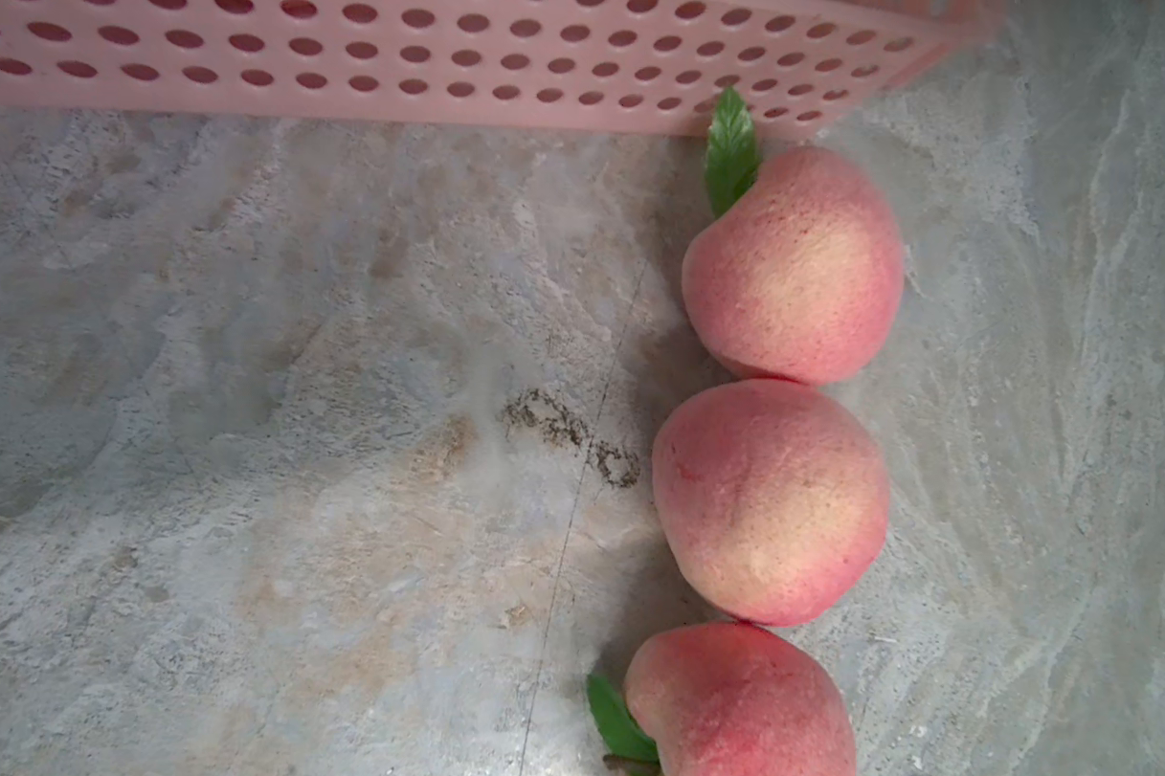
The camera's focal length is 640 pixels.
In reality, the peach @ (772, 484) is 74 mm wide.
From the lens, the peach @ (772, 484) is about 188 mm away.
